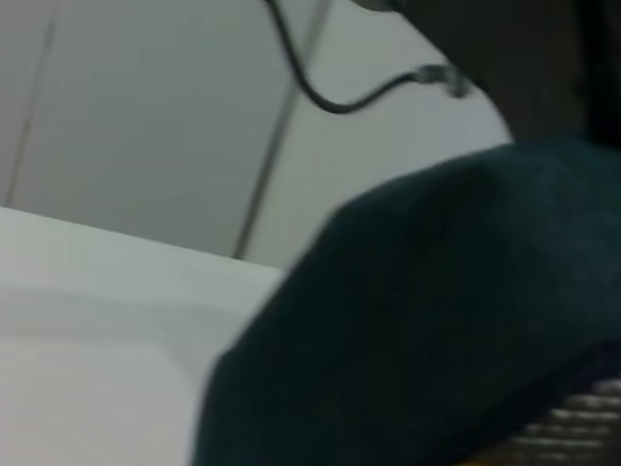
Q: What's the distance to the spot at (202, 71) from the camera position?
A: 4.1 feet
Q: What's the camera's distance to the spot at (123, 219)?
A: 4.3 feet
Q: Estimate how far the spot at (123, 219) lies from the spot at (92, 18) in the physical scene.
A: 0.9 feet
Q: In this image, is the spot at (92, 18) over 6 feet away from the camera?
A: no
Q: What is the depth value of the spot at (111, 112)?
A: 4.1 feet
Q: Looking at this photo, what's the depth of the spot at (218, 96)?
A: 4.2 feet
